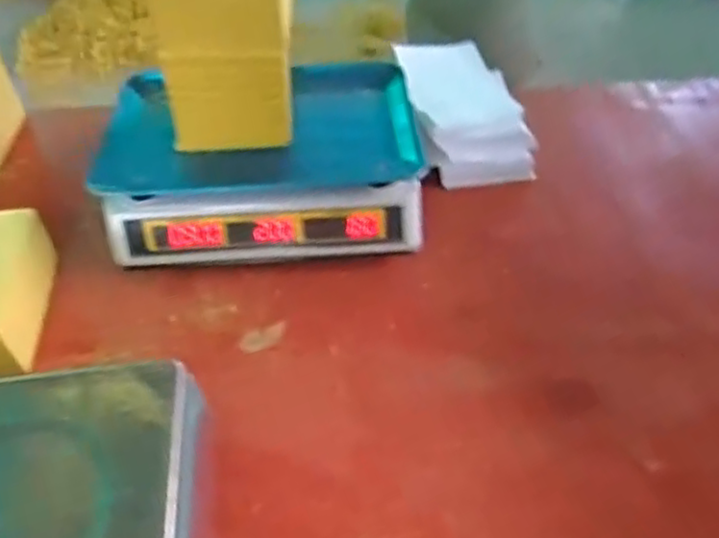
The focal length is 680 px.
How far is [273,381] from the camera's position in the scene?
607 millimetres

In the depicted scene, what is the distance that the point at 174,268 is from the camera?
71.3 centimetres

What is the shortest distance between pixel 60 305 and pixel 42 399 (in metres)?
0.219

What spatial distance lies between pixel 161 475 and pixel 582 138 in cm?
79.2

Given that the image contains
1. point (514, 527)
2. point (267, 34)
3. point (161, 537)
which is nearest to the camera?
point (161, 537)

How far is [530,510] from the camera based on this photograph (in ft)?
1.717

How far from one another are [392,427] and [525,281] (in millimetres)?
204

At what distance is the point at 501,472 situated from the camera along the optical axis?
544 millimetres

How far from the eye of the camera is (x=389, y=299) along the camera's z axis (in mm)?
688

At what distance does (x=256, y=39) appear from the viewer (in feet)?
2.072

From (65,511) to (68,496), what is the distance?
0.010 metres

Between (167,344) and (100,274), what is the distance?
0.124m

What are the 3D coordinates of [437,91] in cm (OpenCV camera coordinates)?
(9.8, -22.2, 85.2)

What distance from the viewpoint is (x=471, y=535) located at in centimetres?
51.1

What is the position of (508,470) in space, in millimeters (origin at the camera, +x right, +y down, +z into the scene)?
(119, 161, 545)

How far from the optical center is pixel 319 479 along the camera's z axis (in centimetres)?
54.3

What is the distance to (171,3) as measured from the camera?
61.1 centimetres

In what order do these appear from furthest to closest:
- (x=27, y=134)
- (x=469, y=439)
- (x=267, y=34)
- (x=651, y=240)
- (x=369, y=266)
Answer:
(x=27, y=134)
(x=651, y=240)
(x=369, y=266)
(x=267, y=34)
(x=469, y=439)

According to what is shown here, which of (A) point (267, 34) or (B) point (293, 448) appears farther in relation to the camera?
(A) point (267, 34)

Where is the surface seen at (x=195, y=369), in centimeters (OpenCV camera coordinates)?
(-14.8, 9.1, 61.6)

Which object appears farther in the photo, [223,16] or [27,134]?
[27,134]

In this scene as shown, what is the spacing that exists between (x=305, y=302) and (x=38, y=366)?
0.253 m

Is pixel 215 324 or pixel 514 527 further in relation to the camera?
pixel 215 324
